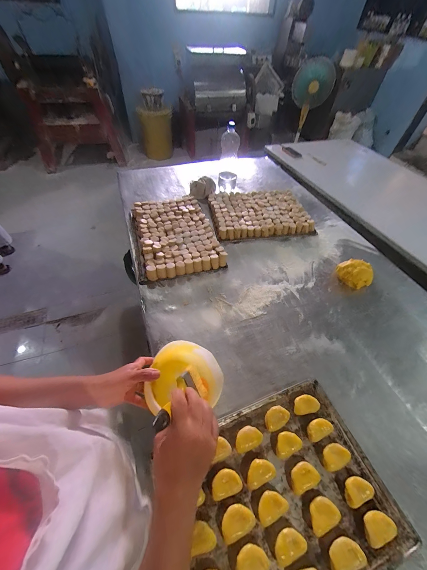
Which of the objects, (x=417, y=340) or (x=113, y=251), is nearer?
(x=417, y=340)

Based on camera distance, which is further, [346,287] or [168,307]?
[346,287]

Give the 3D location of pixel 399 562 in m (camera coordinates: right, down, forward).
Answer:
(0.338, 0.504, 0.405)

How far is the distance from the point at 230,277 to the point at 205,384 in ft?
1.407

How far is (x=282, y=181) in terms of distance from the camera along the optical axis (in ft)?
4.226

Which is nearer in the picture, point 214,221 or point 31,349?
point 214,221

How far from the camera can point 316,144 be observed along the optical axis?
1.545 meters

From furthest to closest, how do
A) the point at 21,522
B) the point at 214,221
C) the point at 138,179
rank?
the point at 138,179 > the point at 214,221 > the point at 21,522

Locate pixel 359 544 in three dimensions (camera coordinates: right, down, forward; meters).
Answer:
(0.278, 0.492, 0.424)

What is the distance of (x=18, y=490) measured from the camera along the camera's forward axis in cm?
21.2

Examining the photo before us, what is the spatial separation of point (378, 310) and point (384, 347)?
13.8 centimetres

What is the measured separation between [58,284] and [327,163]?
211.8 centimetres

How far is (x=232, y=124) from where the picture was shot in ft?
3.230

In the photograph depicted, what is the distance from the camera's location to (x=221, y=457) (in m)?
0.487

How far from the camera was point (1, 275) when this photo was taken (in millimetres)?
1738

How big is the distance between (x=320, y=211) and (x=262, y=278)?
564 millimetres

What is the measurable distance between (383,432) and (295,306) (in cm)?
38.2

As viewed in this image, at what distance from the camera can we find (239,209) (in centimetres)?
102.7

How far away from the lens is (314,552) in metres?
0.411

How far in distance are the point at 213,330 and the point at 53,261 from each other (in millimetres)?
1825

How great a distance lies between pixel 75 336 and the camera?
1.508 metres

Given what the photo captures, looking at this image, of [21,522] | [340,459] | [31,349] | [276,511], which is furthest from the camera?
[31,349]

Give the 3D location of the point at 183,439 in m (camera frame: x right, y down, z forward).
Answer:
(-0.042, 0.220, 0.319)
